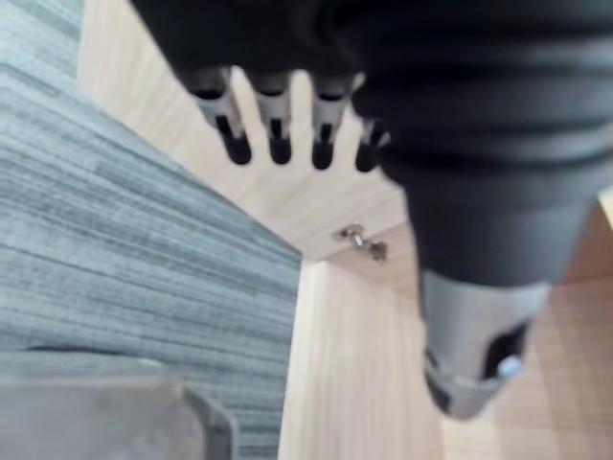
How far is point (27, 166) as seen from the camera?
344 millimetres

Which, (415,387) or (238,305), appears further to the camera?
(415,387)

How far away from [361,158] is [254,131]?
253 mm

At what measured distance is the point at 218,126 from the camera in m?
0.12

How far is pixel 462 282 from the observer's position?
0.04 metres

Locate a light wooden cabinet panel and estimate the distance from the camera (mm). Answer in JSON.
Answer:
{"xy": [183, 115], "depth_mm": 349}

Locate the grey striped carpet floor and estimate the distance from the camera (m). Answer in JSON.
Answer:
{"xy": [125, 249], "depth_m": 0.383}

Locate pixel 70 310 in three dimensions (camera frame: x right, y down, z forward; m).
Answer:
(-0.274, 0.085, 0.324)

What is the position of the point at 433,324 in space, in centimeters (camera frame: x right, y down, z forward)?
(2.2, 1.6, 5.3)

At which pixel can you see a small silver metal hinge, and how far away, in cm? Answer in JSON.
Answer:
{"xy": [363, 242], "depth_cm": 45.6}

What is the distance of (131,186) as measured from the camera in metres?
0.42

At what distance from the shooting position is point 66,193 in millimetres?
362

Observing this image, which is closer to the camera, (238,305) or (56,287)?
(56,287)

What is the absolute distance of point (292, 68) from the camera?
0.210ft

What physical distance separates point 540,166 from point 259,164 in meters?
0.36

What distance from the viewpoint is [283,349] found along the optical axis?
0.48m

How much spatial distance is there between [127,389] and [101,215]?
23.9 cm

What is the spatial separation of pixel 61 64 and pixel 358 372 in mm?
645

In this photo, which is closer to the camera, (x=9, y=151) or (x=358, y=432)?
(x=9, y=151)

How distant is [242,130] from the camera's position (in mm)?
124
